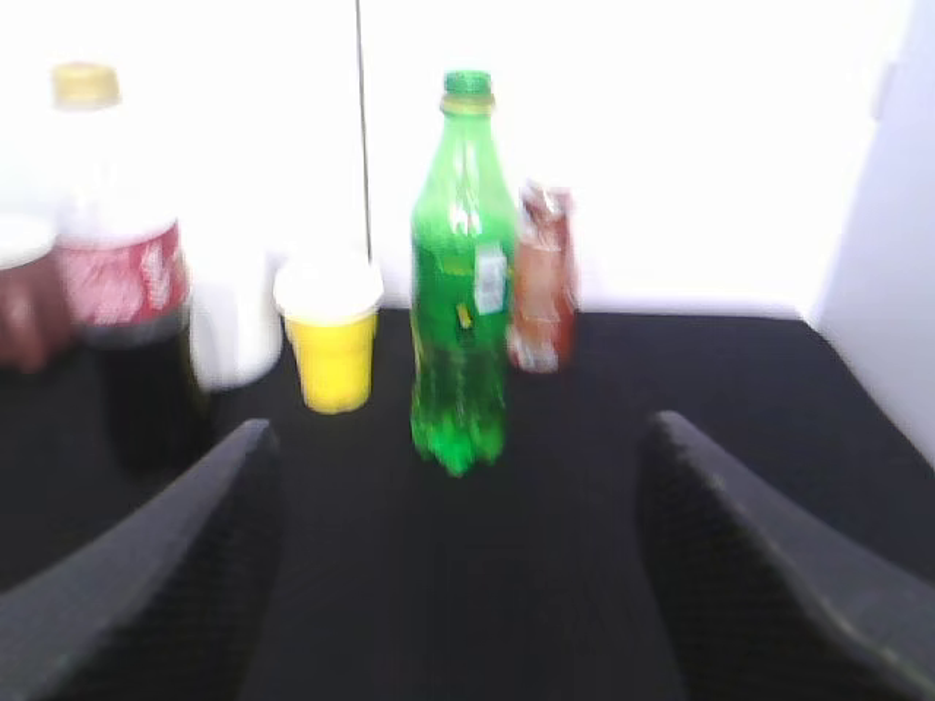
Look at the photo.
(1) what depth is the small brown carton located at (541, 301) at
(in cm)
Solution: 48.5 centimeters.
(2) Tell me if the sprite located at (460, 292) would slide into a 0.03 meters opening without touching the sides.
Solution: No.
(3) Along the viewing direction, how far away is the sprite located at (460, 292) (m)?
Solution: 0.371 meters.
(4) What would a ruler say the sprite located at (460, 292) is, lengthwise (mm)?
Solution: 218 millimeters.
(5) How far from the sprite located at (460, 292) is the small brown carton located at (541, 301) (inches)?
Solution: 5.0 inches.
